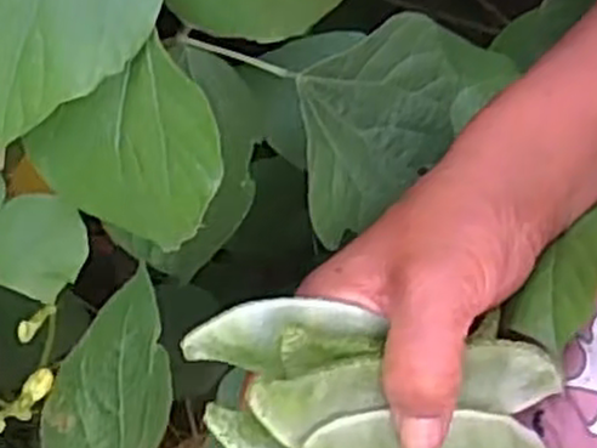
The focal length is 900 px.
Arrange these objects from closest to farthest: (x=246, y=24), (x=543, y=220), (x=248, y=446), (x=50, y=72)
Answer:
(x=50, y=72)
(x=246, y=24)
(x=248, y=446)
(x=543, y=220)

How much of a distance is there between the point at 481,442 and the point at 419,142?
126 mm

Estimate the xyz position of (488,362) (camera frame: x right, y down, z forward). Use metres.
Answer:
(0.066, 0.048, 0.320)

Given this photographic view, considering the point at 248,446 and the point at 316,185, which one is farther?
the point at 316,185

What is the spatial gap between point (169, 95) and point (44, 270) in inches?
5.08

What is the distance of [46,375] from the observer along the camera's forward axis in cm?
30.6

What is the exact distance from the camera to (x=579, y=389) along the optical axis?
33.7 centimetres

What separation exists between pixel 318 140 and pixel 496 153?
2.63 inches

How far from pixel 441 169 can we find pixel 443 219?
0.034 m

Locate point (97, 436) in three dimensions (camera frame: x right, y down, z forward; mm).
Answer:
(-75, 79, 335)

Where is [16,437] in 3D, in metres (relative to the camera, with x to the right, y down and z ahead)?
(-0.164, 0.124, 0.525)

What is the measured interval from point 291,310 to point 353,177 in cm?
7.3

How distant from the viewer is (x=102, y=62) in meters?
0.197

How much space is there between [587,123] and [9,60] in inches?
9.24

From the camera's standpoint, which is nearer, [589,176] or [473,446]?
[473,446]

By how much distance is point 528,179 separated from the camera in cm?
33.6

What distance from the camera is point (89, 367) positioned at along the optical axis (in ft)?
1.079

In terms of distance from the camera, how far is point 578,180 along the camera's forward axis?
1.165ft

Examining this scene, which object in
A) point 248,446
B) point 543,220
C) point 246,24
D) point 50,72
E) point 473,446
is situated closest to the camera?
point 50,72

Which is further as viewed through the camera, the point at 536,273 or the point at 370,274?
the point at 536,273

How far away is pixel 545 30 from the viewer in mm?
433

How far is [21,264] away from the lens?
1.000 ft

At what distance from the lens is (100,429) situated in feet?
1.101
